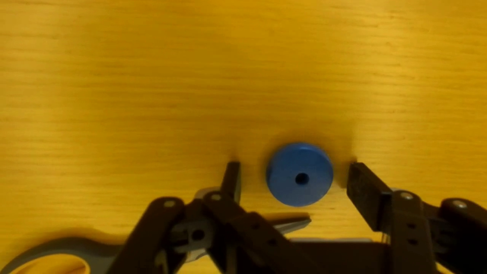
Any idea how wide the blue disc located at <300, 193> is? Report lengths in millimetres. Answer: Maybe 37 mm.
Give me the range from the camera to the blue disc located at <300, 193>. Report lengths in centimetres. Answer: About 15.9 cm.
